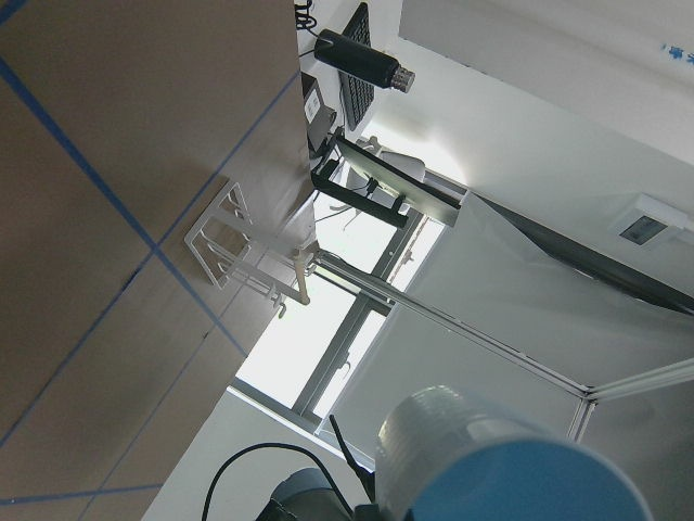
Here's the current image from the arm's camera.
Input: For my depth test, please say which of the surface at (102, 240) and the surface at (598, 195) is the farther object. Answer in a sentence.
Output: In terms of distance to the camera, between the surface at (102, 240) and the surface at (598, 195) the larger belongs to the surface at (598, 195).
Input: How far from the camera would you say the surface at (543, 107) is? Answer in a sentence.
Output: The surface at (543, 107) is at a depth of 7.6 ft.
Input: Tell me how far into the scene the surface at (84, 213) sits, measured from the camera. Answer in a sentence.
Output: Relative to the camera, the surface at (84, 213) sits at a depth of 1.8 ft.
Input: Which has the larger distance to the camera, the surface at (25, 175) or the surface at (606, 226)? Answer in a sentence.
Output: As for the surface at (25, 175) and the surface at (606, 226), the farther away is the surface at (606, 226).
Input: Find the distance between the surface at (583, 137) and the camera. Answer in a sentence.
Output: The camera is separated from the surface at (583, 137) by 7.6 ft.
Input: Based on this photo, what's the distance between the surface at (84, 213) and the surface at (606, 226)? Answer in a sentence.
Output: Taking depth into account, the surface at (84, 213) and the surface at (606, 226) are 9.3 ft apart.
